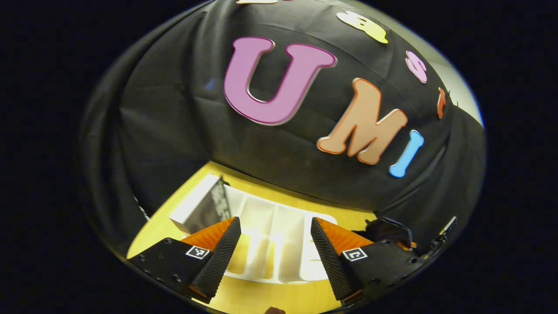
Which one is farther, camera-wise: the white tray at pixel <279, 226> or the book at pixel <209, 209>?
The white tray is more distant.
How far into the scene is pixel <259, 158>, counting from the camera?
The camera is 50.6 centimeters from pixel <259, 158>.
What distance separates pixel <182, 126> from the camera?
It's roughly 42.7 centimeters from the lens.
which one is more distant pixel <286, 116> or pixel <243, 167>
It would be pixel <243, 167>.
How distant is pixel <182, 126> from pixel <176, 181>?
About 30.2 centimeters.
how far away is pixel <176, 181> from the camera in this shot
The camera is 52.4 centimeters from pixel <176, 181>.
